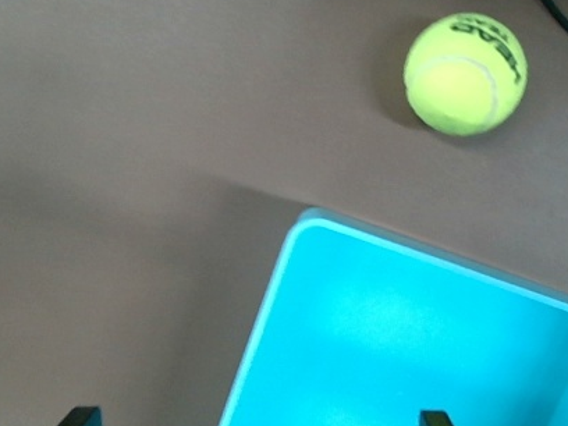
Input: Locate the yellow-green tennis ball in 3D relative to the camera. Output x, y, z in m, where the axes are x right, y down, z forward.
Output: (0.087, -0.086, 0.282)
